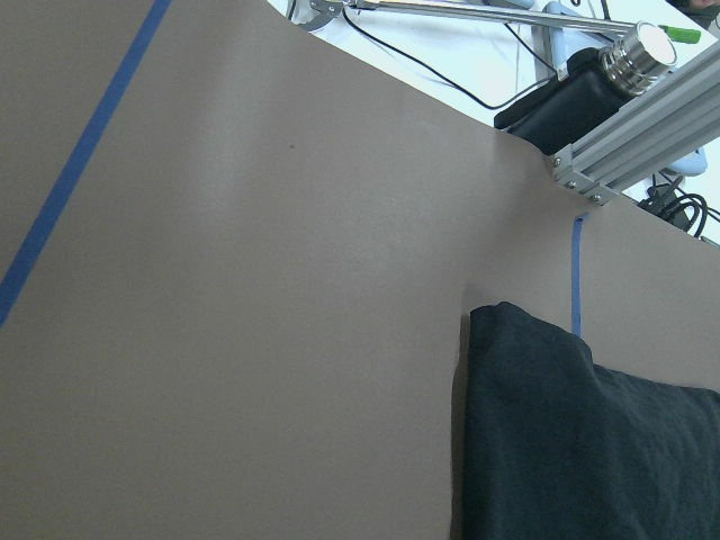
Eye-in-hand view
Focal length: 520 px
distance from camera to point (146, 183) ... 328 mm
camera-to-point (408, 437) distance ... 346 mm
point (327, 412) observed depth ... 328 mm
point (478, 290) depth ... 418 mm
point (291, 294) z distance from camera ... 345 mm
